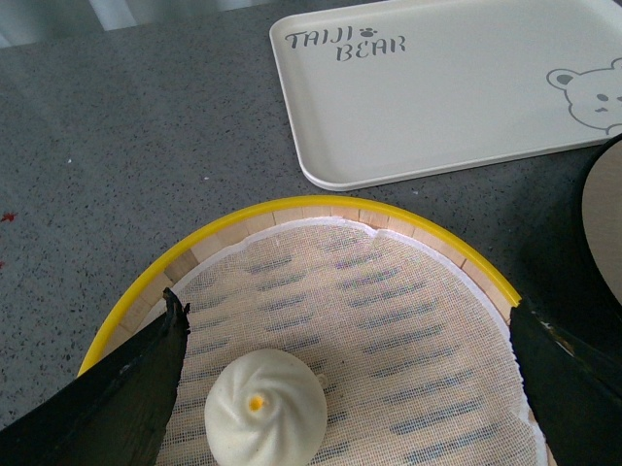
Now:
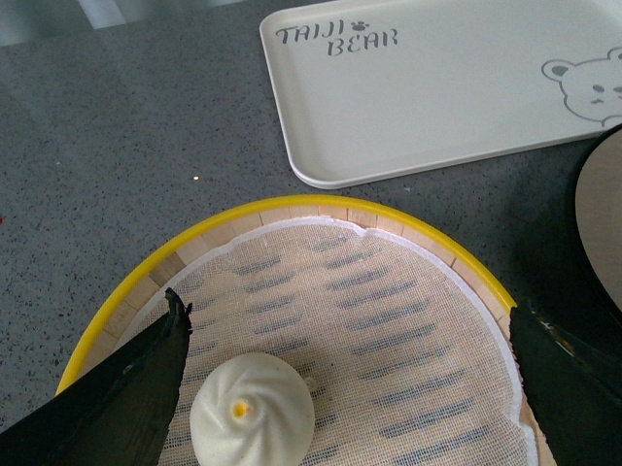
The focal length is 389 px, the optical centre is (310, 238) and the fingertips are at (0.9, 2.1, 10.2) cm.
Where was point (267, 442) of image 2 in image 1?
[282, 435]
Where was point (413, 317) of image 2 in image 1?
[423, 317]
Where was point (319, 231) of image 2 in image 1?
[330, 231]
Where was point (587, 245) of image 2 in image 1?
[594, 248]
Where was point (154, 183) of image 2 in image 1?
[164, 182]
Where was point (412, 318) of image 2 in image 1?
[422, 318]
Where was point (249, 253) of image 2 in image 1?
[261, 252]
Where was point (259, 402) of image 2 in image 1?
[274, 397]
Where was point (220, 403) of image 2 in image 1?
[235, 397]
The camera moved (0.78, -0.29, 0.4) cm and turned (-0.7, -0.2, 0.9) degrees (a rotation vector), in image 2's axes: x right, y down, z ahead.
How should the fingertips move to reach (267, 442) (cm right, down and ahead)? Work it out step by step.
In image 1: (282, 435)
Lens distortion: small
Without the rotation = (282, 435) rotated by (0.7, 0.2, -0.9) degrees = (287, 429)
Shift in x = 287 - 267 = 20 px
Pixels from centre = 287 - 310 = -23 px
Depth = (focal length × move right - pixels from centre × move ahead) / shift = (389 × 0.78 - (-23) × 0.4) / 20 = (303.42 - (-9.2)) / 20 = 312.62 / 20 = 15.6 cm
Right of the camera = (x - centre x) × depth / focal length = (267 - 310) × 15.6 / 389 = -1.7 cm
Down from the camera = (y - centre y) × depth / focal length = (442 - 238) × 15.6 / 389 = 8.2 cm
Offset = (right, down, depth) - fingertips = (-1.7, 8.2, 15.6) - (0.9, 2.1, 10.2) = (-2.6, 6.1, 5.4) cm
Would the fingertips close on that exact spot? no
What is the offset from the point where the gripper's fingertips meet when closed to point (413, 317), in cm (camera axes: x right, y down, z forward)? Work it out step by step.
In image 1: (423, 317)
Lens distortion: small
Without the rotation = (423, 317) rotated by (0.7, 0.2, -0.9) degrees = (425, 310)
Shift in x = 425 - 413 = 12 px
Pixels from centre = 425 - 310 = 115 px
Depth = (focal length × move right - pixels from centre × move ahead) / shift = (389 × 0.78 - 115 × 0.4) / 12 = (303.42 - 46) / 12 = 257.42 / 12 = 21.5 cm
Right of the camera = (x - centre x) × depth / focal length = (413 - 310) × 21.5 / 389 = 5.7 cm
Down from the camera = (y - centre y) × depth / focal length = (317 - 238) × 21.5 / 389 = 4.4 cm
Offset = (right, down, depth) - fingertips = (5.7, 4.4, 21.5) - (0.9, 2.1, 10.2) = (4.8, 2.3, 11.3) cm
Would the fingertips close on that exact spot? no
